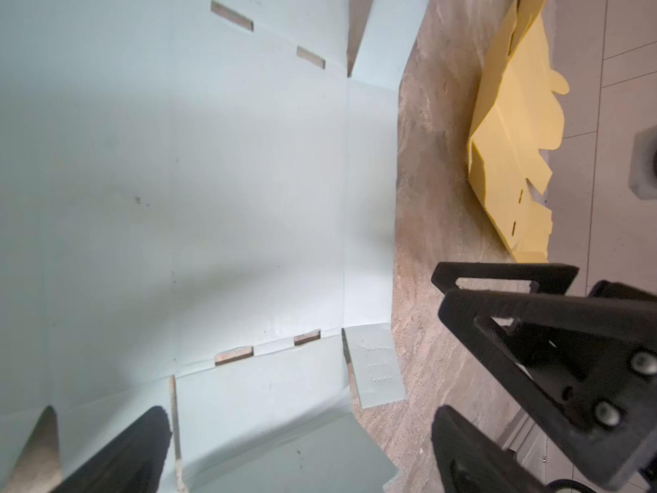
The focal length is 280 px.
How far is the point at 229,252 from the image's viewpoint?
12.6 centimetres

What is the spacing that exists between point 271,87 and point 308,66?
0.03 meters

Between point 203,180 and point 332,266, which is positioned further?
point 332,266

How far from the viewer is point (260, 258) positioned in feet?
0.45

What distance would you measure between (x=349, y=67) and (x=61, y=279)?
0.18m

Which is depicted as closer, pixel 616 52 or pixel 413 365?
pixel 413 365

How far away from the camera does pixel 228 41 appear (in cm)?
12.4

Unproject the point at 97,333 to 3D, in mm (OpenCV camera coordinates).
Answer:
(-86, 30, 92)

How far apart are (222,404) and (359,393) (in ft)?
0.27

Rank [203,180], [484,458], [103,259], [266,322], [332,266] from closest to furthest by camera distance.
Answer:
[484,458], [103,259], [203,180], [266,322], [332,266]

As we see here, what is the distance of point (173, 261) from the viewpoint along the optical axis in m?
0.11

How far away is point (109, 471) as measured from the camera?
0.06 m

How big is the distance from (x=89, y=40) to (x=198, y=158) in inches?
1.88

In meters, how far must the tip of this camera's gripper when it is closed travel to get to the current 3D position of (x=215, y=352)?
0.05

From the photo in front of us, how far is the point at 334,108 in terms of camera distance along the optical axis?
0.554ft

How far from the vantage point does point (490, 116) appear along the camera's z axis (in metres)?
0.32

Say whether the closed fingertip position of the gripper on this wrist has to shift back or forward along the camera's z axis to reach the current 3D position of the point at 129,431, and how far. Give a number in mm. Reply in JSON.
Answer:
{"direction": "back", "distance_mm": 21}

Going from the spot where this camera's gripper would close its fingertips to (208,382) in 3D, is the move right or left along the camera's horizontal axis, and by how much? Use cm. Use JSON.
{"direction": "left", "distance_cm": 4.5}

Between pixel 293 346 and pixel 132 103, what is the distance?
129 mm

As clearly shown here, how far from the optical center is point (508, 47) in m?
0.23

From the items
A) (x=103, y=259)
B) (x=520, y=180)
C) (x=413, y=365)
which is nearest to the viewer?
(x=103, y=259)

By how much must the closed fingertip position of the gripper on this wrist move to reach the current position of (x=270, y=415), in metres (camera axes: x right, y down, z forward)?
(-0.021, 0.030, 0.053)

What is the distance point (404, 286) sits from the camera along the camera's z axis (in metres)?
0.23

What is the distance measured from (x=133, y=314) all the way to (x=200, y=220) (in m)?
0.04

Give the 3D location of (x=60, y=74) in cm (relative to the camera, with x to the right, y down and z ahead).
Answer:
(-8.9, -5.4, 8.5)

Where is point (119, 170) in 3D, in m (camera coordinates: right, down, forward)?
(-0.078, -0.026, 0.096)

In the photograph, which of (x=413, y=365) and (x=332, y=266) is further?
(x=413, y=365)
